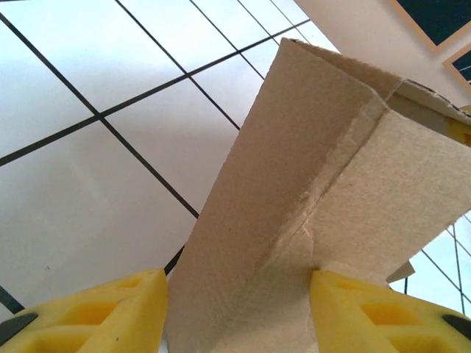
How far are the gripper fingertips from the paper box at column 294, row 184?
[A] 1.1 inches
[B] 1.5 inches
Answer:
B
